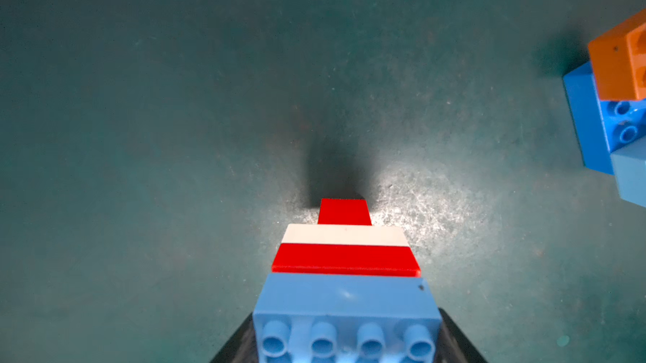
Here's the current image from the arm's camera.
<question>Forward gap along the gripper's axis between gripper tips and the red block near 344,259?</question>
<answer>Close to 0.010 meters.</answer>
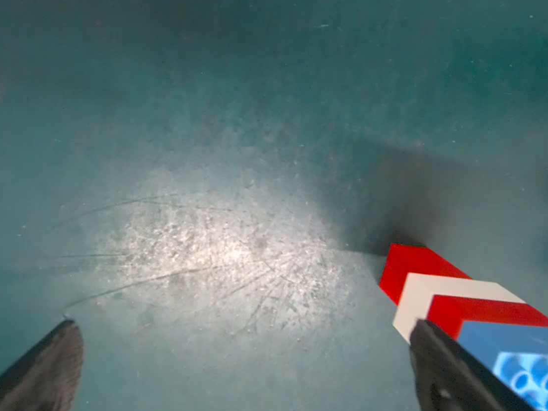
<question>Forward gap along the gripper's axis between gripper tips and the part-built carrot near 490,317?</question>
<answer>Close to 0.048 meters.</answer>
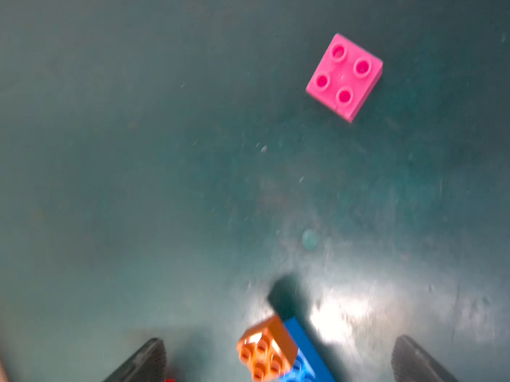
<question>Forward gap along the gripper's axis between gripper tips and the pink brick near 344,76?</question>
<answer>Close to 0.103 meters.</answer>
